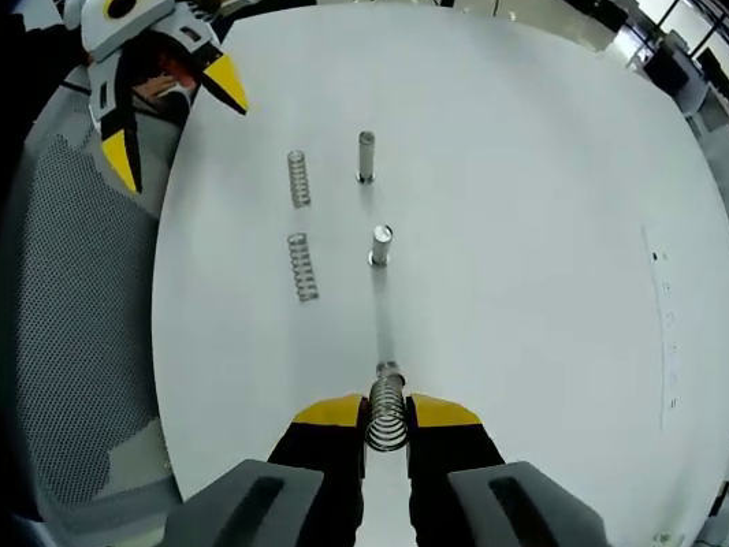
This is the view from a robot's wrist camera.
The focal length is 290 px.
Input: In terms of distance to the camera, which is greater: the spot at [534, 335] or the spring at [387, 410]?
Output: the spot at [534, 335]
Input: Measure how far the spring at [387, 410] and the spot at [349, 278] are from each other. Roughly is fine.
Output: 13 centimetres
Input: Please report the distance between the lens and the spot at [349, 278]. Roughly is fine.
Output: 23 centimetres
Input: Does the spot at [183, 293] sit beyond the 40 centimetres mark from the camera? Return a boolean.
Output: false
